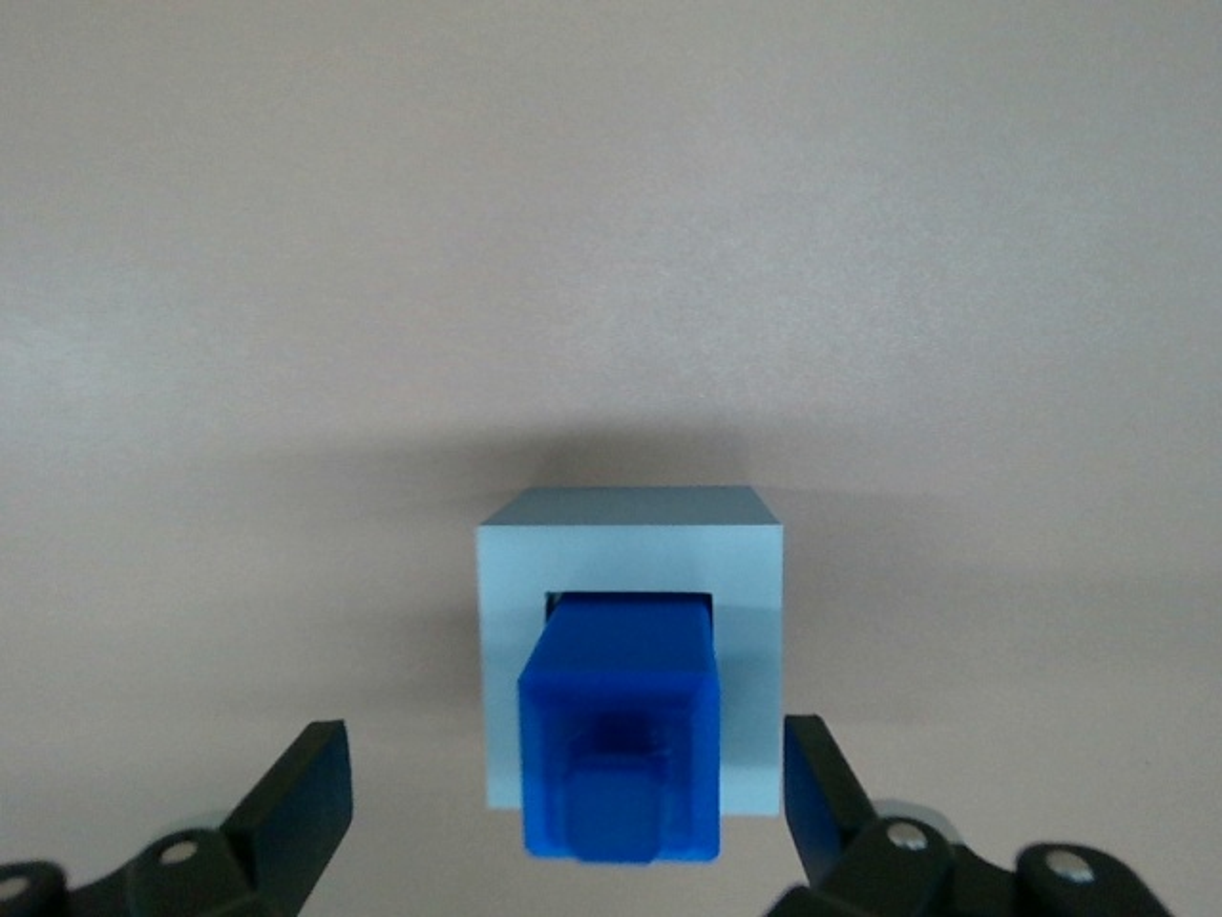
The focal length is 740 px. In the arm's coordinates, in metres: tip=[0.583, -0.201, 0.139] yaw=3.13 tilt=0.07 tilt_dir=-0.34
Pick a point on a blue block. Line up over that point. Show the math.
Blue block: pixel (617, 686)
Where the gripper would land: (579, 692)
Gap right in the picture: about 0.009 m
Gap up in the picture: about 0.001 m
Picture right, in the arm's axes = (cos(yaw), sin(yaw)) = (cos(3.13), sin(3.13)) = (-1.000, 0.012)
Picture up, in the arm's axes = (-sin(yaw), cos(yaw)) = (-0.012, -1.000)
Move = gap right * picture right + gap up * picture up = 0.009 * (-1.000, 0.012) + 0.001 * (-0.012, -1.000) = (-0.009, -0.001) m
Target = tip + move = (0.583, -0.201) + (-0.009, -0.001) = (0.574, -0.202) m
Length of the move = sqrt((-0.009)^2 + (-0.001)^2) = 0.009 m
Lined up before the move (within 0.02 m)? 0.009 < 0.02, so yes
